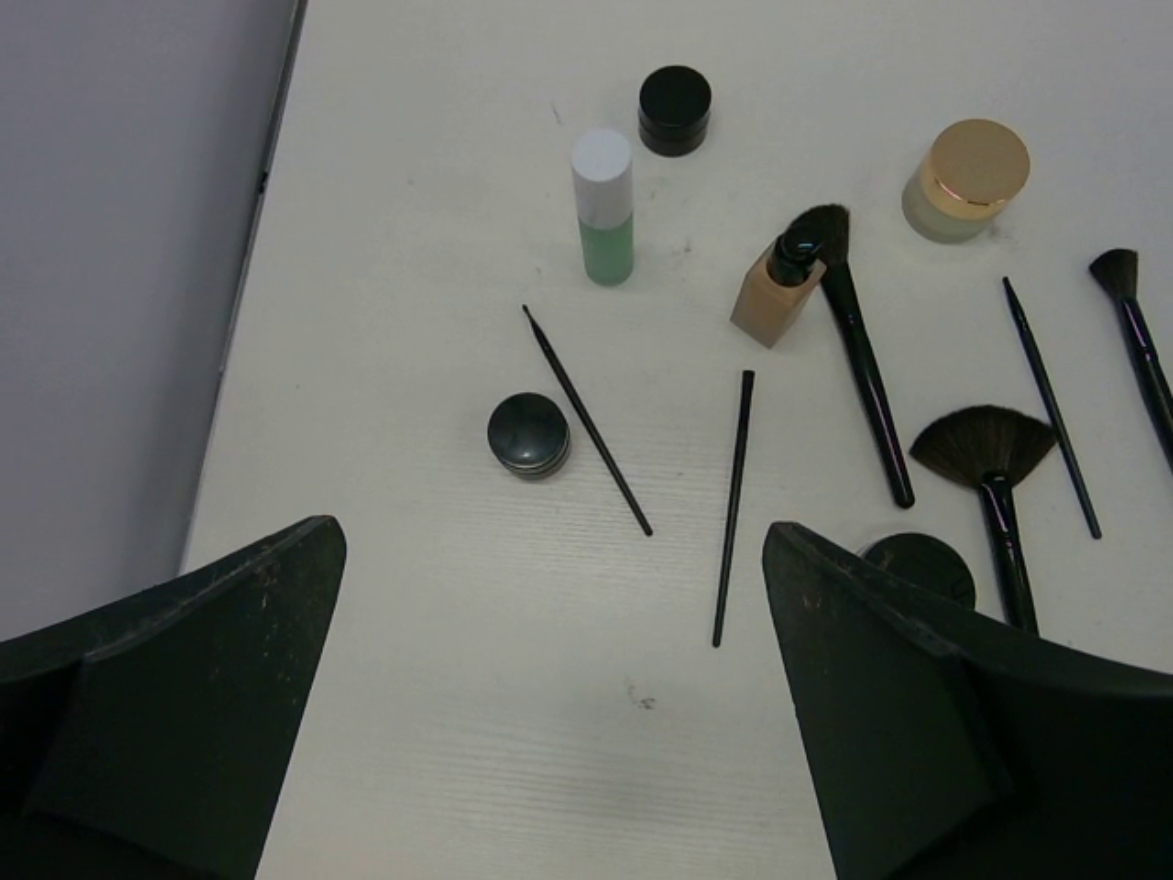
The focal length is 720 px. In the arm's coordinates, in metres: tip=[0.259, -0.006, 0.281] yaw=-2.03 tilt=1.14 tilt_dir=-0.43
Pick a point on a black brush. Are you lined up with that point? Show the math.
Black brush: pixel (983, 448)
Where the gripper would land if it went straight down: (595, 598)
Gap right in the image ≈ 0.220 m
Gap up in the image ≈ 0.082 m
Image right, in the arm's axes = (cos(yaw), sin(yaw)) = (cos(-2.03), sin(-2.03)) = (-0.443, -0.896)
Image up, in the arm's axes = (-sin(yaw), cos(yaw)) = (0.896, -0.443)
Move = gap right * image right + gap up * image up = 0.220 * (-0.443, -0.896) + 0.082 * (0.896, -0.443) = (-0.024, -0.233) m
New position = tip + move = (0.259, -0.006) + (-0.024, -0.233) = (0.235, -0.239) m
Distance to move = sqrt((-0.024)^2 + (-0.233)^2) = 0.234 m
Lined up (within 0.02 m)? 0.234 >= 0.02, so no
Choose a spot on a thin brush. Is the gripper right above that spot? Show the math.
Thin brush: pixel (1012, 297)
Where the gripper would land if it went straight down: (595, 598)
Gap right in the image ≈ 0.253 m
Gap up in the image ≈ 0.177 m
Image right, in the arm's axes = (cos(yaw), sin(yaw)) = (cos(-2.03), sin(-2.03)) = (-0.443, -0.896)
Image up, in the arm's axes = (-sin(yaw), cos(yaw)) = (0.896, -0.443)
Move = gap right * image right + gap up * image up = 0.253 * (-0.443, -0.896) + 0.177 * (0.896, -0.443) = (0.047, -0.305) m
New position = tip + move = (0.259, -0.006) + (0.047, -0.305) = (0.306, -0.311) m
Distance to move = sqrt(0.047^2 + (-0.305)^2) = 0.309 m
Lined up (within 0.02 m)? 0.309 >= 0.02, so no
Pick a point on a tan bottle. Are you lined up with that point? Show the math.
Tan bottle: pixel (779, 283)
Where the gripper would land if it went straight down: (595, 598)
Gap right in the image ≈ 0.098 m
Gap up in the image ≈ 0.156 m
Image right, in the arm's axes = (cos(yaw), sin(yaw)) = (cos(-2.03), sin(-2.03)) = (-0.443, -0.896)
Image up, in the arm's axes = (-sin(yaw), cos(yaw)) = (0.896, -0.443)
Move = gap right * image right + gap up * image up = 0.098 * (-0.443, -0.896) + 0.156 * (0.896, -0.443) = (0.096, -0.157) m
New position = tip + move = (0.259, -0.006) + (0.096, -0.157) = (0.355, -0.163) m
Distance to move = sqrt(0.096^2 + (-0.157)^2) = 0.184 m
Lined up (within 0.02 m)? 0.184 >= 0.02, so no
